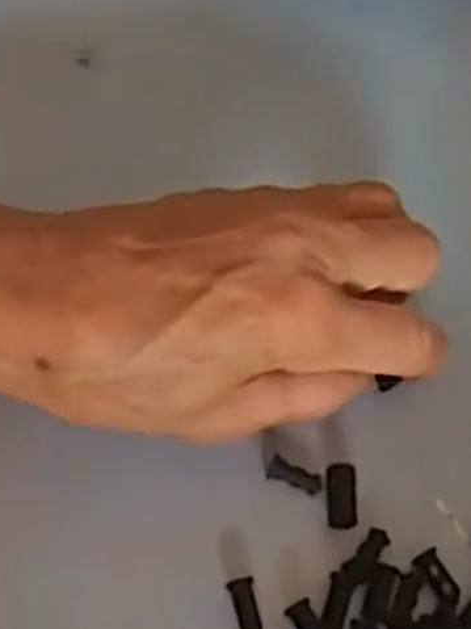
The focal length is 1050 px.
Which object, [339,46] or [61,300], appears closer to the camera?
[61,300]

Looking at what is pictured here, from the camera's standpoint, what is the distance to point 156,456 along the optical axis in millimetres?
309

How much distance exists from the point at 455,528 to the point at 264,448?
61 millimetres

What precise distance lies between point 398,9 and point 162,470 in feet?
0.643

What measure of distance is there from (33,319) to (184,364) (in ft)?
0.130

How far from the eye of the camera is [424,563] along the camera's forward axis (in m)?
0.298

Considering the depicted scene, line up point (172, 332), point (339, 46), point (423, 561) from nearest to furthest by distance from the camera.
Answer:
1. point (172, 332)
2. point (423, 561)
3. point (339, 46)

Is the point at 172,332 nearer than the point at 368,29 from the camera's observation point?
Yes

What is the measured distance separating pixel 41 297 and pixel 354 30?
18.2 cm

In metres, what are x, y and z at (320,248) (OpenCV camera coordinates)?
(0.022, -0.017, 0.274)

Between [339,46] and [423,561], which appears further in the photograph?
[339,46]

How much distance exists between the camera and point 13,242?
0.920 feet

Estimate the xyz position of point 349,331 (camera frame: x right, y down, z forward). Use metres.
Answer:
(0.030, 0.005, 0.278)

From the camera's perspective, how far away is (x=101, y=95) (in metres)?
0.407

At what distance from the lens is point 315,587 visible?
29.7 cm

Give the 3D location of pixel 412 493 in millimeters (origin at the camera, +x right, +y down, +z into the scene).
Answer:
(53, 53, 310)

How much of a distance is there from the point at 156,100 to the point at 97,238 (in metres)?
0.146

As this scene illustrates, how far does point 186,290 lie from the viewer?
26.6cm

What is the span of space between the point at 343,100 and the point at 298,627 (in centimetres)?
19.8

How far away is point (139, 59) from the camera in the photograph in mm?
396

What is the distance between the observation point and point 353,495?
309mm

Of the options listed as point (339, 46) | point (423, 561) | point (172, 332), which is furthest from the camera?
point (339, 46)

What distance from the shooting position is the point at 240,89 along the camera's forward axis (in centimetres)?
39.6
